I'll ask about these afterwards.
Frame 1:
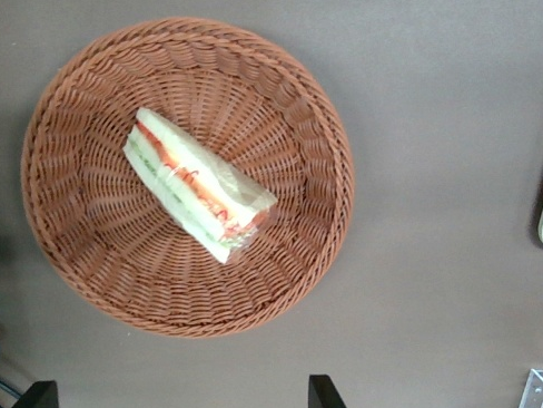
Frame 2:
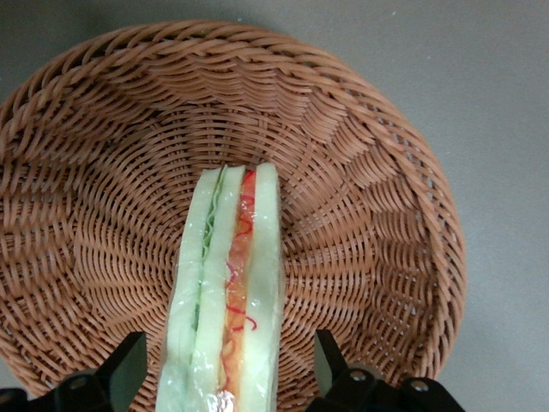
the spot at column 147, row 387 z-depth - 250 mm.
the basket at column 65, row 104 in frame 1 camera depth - 355 mm.
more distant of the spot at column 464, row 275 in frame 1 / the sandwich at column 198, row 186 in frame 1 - The spot at column 464, row 275 in frame 1.
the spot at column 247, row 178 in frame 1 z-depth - 402 mm.
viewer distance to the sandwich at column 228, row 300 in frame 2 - 162 mm.
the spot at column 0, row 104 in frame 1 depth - 395 mm.
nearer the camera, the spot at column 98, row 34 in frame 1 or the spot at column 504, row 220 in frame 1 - The spot at column 98, row 34 in frame 1.
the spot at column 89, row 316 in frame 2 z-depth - 244 mm.
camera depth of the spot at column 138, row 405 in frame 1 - 518 mm.
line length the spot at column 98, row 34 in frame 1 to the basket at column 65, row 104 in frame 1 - 77 mm.
